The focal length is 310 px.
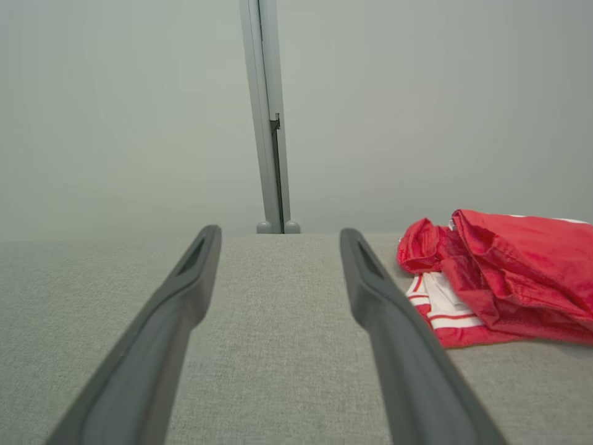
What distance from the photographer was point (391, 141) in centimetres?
65.3

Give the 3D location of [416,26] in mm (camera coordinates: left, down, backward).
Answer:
(-219, -361, -554)

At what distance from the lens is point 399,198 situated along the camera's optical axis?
0.71 metres

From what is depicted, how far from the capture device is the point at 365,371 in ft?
0.77

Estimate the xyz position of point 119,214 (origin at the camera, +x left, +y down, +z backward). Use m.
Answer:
(0.479, -0.021, -0.796)

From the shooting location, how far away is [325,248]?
1.372ft

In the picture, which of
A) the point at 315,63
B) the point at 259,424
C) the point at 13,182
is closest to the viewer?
the point at 259,424

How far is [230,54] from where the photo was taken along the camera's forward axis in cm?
59.9

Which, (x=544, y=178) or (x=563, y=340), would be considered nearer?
(x=563, y=340)

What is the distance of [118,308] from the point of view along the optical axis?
1.017ft

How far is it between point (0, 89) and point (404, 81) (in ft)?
3.04

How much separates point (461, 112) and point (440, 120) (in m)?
0.04

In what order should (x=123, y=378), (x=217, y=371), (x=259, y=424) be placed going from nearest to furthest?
(x=123, y=378)
(x=259, y=424)
(x=217, y=371)

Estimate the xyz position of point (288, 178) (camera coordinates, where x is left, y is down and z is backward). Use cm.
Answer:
(2.1, -10.4, -71.4)

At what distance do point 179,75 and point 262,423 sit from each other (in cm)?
65.4

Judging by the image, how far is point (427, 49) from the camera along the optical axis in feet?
1.87

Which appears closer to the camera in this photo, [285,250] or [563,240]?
[563,240]

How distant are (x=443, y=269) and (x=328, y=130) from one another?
1.416ft

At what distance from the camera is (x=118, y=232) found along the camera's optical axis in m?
0.82

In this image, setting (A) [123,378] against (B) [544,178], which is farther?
(B) [544,178]

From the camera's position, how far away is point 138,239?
47.9 cm

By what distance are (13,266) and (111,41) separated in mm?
482

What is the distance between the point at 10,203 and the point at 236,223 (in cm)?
67.2
